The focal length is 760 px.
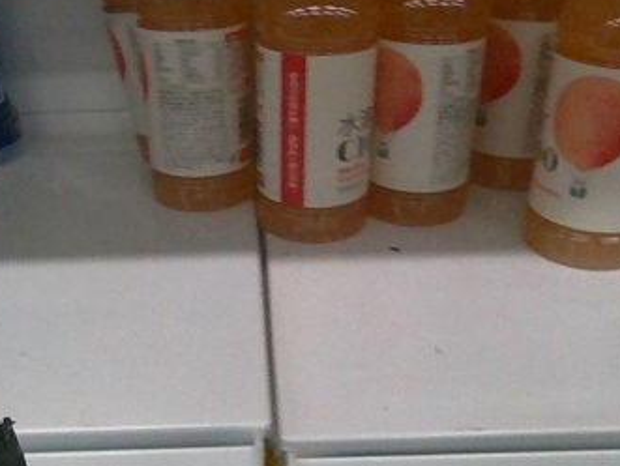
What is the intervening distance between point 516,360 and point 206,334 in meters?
0.137

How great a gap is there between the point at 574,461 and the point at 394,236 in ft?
0.560

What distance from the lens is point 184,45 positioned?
0.401 metres

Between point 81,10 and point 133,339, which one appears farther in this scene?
point 81,10

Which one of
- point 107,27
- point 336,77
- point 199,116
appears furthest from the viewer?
point 107,27

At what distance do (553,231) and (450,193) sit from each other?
0.062 m

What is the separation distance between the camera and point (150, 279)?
381 mm

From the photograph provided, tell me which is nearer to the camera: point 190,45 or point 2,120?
point 190,45

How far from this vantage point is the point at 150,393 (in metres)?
0.298

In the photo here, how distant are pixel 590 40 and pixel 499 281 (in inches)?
4.80

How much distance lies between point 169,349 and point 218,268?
0.073 meters

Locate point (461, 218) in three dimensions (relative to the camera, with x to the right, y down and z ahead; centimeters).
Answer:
(8.8, -0.8, 45.2)

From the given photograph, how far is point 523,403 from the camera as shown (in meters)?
0.308

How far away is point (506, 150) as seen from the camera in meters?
0.472

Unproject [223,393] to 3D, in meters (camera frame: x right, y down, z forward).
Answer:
(-0.035, 0.065, 0.298)

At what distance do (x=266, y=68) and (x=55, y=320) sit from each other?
164 mm

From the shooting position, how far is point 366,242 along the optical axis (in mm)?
426

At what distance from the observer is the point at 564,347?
344 mm

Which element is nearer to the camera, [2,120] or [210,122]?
[210,122]

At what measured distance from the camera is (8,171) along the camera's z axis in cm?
50.1

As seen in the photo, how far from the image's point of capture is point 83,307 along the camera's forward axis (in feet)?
1.172

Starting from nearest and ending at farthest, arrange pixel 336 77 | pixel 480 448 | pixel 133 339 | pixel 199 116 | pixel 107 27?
pixel 480 448
pixel 133 339
pixel 336 77
pixel 199 116
pixel 107 27

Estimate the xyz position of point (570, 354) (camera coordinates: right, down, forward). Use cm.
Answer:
(11.5, 5.5, 33.8)
